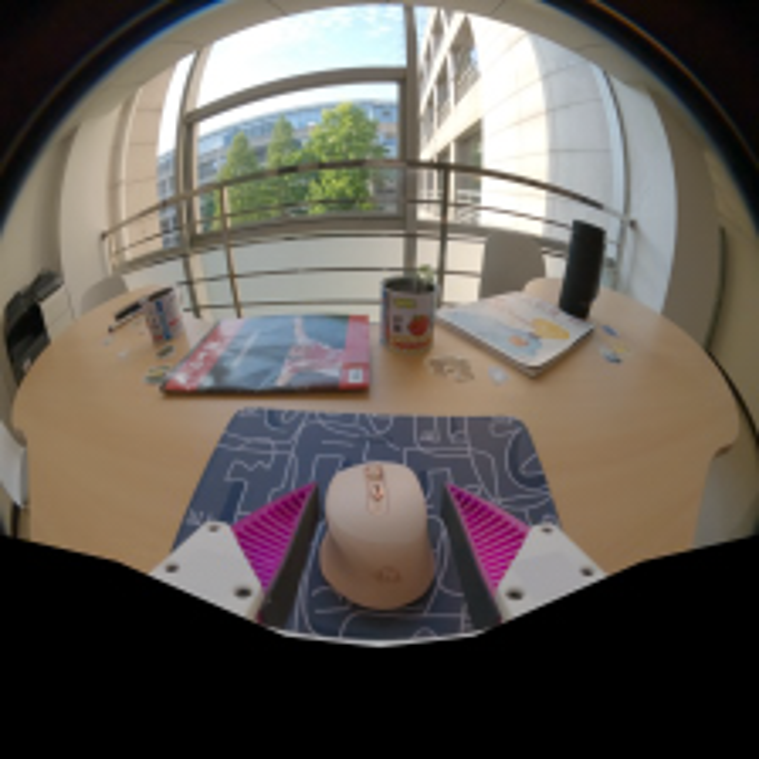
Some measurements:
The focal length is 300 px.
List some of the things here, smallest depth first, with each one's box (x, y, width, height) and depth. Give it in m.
- dark blue mouse pad: [173, 407, 386, 233]; 0.250 m
- tin can: [380, 278, 57, 78]; 0.362 m
- red magazine: [159, 315, 210, 78]; 0.394 m
- tin can: [142, 288, 41, 58]; 0.415 m
- white book: [437, 291, 156, 85]; 0.446 m
- black cylindrical speaker: [559, 220, 48, 99]; 0.475 m
- white chair: [478, 230, 68, 68]; 1.206 m

